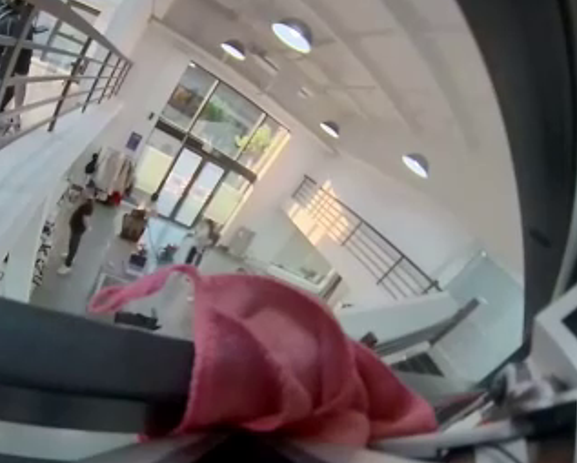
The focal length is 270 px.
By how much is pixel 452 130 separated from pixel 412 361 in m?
4.225

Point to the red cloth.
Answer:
[277, 369]

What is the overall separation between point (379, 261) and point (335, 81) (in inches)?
162.00

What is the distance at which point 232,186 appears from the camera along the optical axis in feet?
26.352

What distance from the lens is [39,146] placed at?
4.362 ft

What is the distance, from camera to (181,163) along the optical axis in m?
6.954

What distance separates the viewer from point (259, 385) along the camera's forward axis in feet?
0.308

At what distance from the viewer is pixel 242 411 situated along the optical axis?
0.295 feet

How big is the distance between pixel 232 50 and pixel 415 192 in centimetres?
472.8

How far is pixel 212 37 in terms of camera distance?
18.027 feet

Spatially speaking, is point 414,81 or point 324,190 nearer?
point 414,81

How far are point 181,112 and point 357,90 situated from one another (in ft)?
13.552

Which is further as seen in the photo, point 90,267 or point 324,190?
point 324,190

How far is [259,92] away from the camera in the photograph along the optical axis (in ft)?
21.938

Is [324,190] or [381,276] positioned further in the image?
[324,190]

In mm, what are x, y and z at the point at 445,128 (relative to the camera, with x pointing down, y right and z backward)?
(-2032, 3026, -5088)

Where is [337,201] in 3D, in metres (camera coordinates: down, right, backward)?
(-0.790, 1.280, -7.301)

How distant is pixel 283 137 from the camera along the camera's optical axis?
8.049 meters
